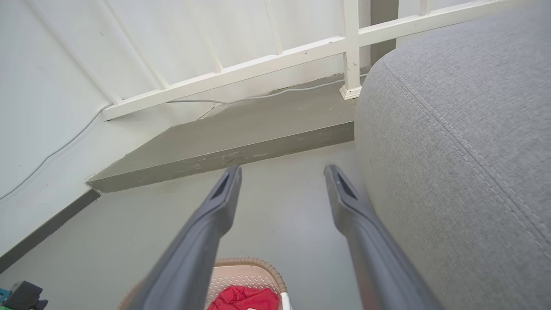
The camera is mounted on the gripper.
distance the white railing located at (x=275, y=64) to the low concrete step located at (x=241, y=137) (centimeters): 24.6
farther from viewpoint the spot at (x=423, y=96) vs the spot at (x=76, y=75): spot at (x=76, y=75)
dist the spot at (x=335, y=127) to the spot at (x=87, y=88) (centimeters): 80.5
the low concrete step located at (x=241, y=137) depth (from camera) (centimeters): 68.2
